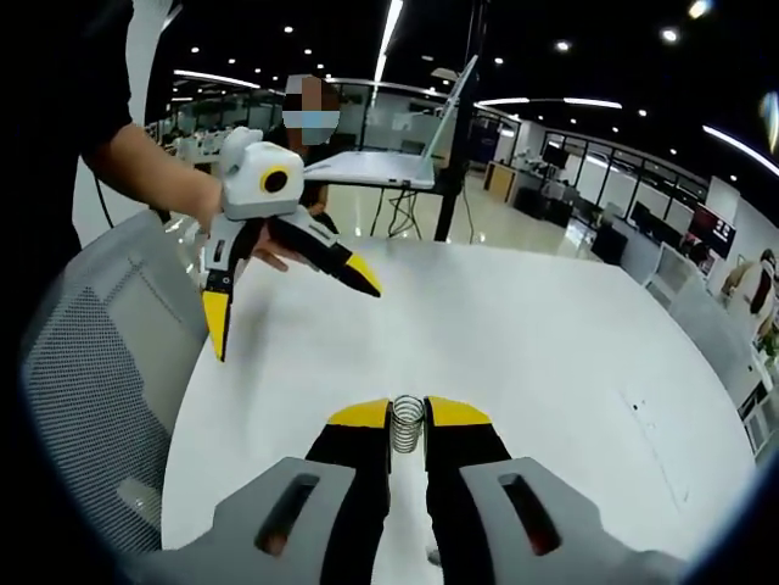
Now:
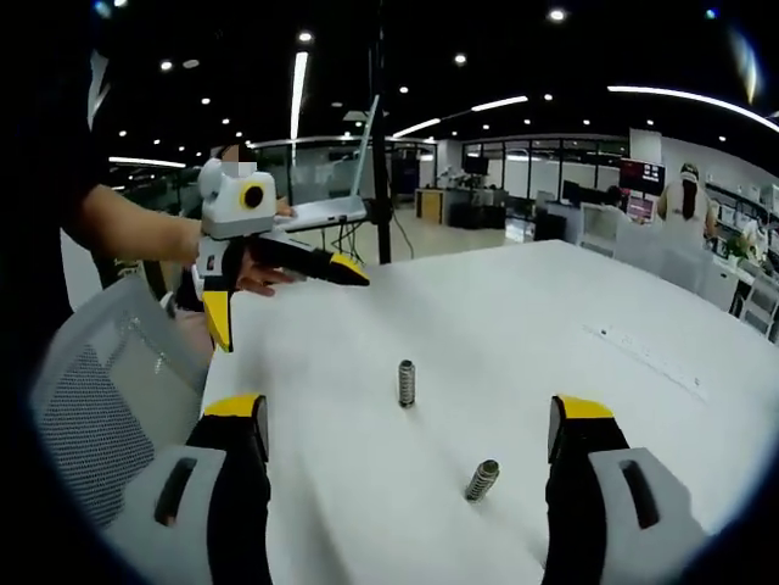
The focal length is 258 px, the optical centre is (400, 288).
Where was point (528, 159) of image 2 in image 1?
[607, 166]
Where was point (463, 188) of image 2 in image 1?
[536, 174]
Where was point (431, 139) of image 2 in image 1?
[516, 116]
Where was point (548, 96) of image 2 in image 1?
[642, 112]
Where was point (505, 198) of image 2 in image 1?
[575, 197]
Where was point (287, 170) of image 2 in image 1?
[365, 109]
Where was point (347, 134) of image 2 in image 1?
[432, 89]
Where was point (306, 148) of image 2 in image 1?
[387, 92]
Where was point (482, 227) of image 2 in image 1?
[545, 219]
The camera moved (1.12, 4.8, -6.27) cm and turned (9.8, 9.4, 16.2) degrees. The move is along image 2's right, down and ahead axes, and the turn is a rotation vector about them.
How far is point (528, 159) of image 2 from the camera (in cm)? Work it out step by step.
Same point in image 1: (607, 166)
Lens distortion: too large to triangulate
Estimated depth ≈ 484.1 cm
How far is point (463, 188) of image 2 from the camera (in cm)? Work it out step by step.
Same point in image 1: (536, 174)
Lens distortion: too large to triangulate
Estimated depth ≈ 506.4 cm
